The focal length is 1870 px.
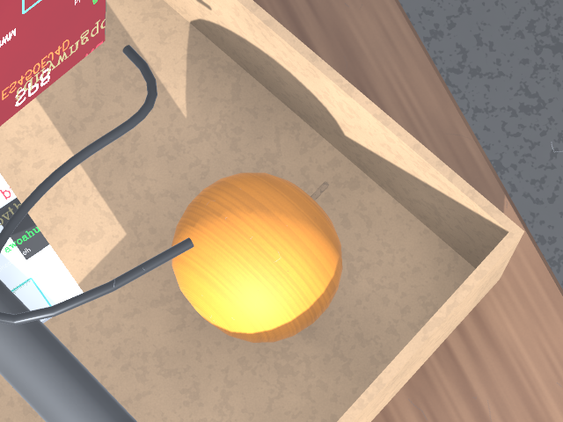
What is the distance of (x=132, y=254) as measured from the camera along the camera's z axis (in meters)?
0.782

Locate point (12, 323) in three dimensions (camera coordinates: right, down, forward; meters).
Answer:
(-0.100, 0.042, 0.692)

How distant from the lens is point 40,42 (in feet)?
2.327

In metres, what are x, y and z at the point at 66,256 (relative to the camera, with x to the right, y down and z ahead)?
(-0.090, 0.019, 0.781)

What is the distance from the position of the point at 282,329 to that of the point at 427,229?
0.303 feet

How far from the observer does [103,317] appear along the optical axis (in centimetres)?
77.4

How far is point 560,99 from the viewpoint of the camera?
175.5 centimetres

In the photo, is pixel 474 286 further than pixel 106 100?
No

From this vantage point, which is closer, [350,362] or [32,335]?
[32,335]

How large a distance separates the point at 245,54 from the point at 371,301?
0.117 meters

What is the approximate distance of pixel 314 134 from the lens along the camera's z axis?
0.798 meters

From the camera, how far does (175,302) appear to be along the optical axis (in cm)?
77.6

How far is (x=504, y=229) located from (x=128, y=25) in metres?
0.200

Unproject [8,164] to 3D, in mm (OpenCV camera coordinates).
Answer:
(-116, -20, 792)

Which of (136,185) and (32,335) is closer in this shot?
(32,335)

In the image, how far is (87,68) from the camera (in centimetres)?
80.5

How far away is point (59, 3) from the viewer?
70.5 cm

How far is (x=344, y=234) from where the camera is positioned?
2.577ft

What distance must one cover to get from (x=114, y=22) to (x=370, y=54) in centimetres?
11.2

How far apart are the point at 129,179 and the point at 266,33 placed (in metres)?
0.095

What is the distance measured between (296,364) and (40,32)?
175 millimetres
